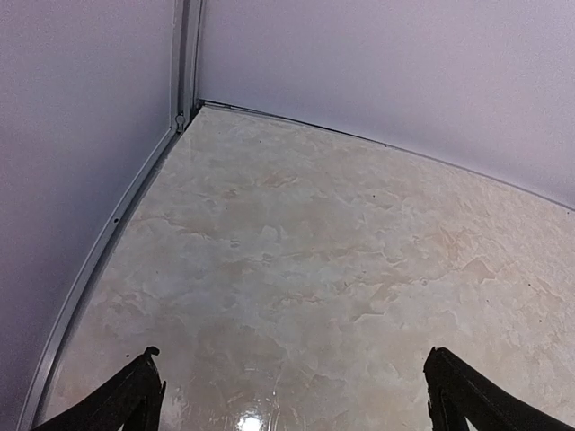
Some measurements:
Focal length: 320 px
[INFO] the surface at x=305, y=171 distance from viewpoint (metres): 0.332
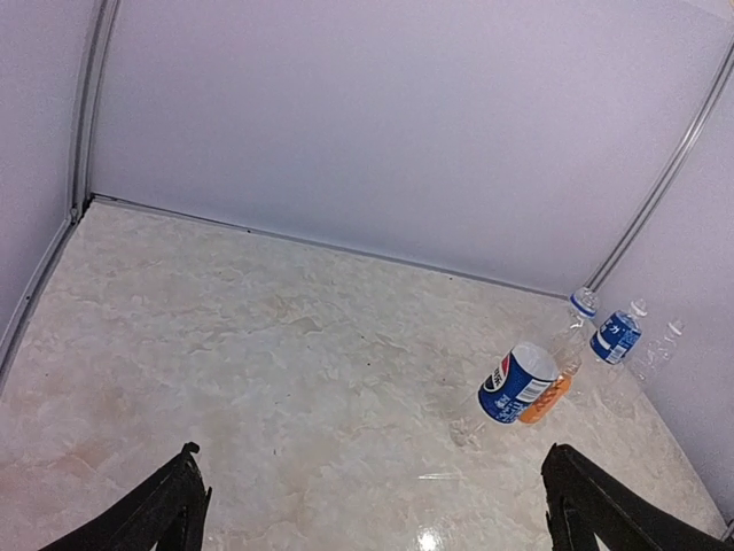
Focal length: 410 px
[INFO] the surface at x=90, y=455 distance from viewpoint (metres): 0.261
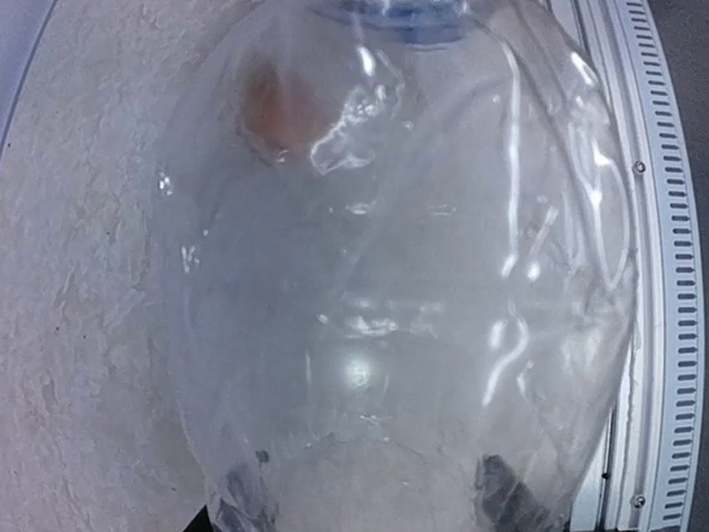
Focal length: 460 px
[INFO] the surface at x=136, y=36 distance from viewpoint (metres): 0.486
